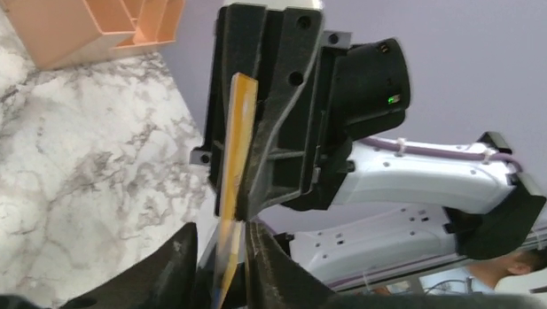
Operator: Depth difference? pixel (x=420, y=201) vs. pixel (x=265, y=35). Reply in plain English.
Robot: Pixel (x=420, y=201) is farther from the camera than pixel (x=265, y=35) by 19.9 cm.
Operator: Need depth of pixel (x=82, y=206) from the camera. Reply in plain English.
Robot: The depth of pixel (x=82, y=206) is 38.2 cm.
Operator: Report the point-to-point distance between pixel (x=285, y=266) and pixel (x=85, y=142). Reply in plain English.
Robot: Measured in 3D, the distance from pixel (x=285, y=266) to pixel (x=85, y=142) is 40.0 cm.
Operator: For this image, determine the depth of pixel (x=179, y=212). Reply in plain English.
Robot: The z-distance from the camera to pixel (x=179, y=212) is 56.8 cm.
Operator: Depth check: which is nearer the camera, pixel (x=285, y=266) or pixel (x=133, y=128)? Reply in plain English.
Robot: Looking at pixel (x=285, y=266) and pixel (x=133, y=128), the camera sits closer to pixel (x=285, y=266).
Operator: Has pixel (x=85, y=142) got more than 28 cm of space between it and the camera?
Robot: yes
